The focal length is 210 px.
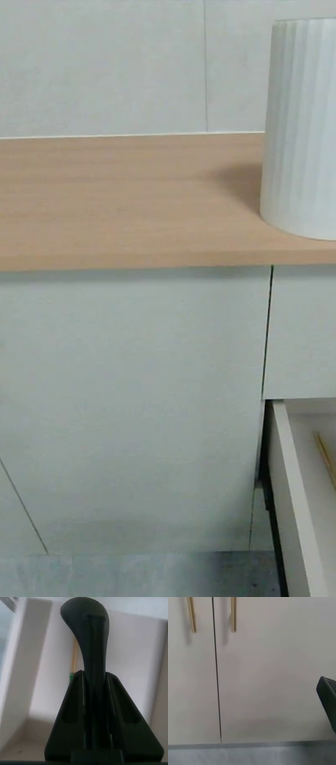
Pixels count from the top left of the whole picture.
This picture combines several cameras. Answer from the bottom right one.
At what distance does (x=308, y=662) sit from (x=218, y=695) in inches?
10.09

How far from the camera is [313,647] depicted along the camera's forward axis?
20.93 inches

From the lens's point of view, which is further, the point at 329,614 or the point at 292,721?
the point at 292,721

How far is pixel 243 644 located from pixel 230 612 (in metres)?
0.09

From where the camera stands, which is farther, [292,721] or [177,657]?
[292,721]

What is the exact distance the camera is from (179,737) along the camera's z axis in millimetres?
701

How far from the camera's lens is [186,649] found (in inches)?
18.86

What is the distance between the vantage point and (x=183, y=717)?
0.64 metres

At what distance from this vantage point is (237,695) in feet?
1.99

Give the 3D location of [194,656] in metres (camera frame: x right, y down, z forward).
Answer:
(-0.139, -0.060, 0.495)

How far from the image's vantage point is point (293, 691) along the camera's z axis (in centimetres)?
62.4

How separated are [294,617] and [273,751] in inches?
23.77

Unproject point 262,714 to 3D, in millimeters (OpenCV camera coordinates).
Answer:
(31, 107, 677)

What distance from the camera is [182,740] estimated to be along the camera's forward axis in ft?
2.34

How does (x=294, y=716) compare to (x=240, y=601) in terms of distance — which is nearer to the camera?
(x=240, y=601)

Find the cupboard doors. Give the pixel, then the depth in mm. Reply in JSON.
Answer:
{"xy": [290, 673], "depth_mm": 577}

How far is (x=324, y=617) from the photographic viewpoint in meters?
0.48

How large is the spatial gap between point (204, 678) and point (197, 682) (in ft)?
0.08
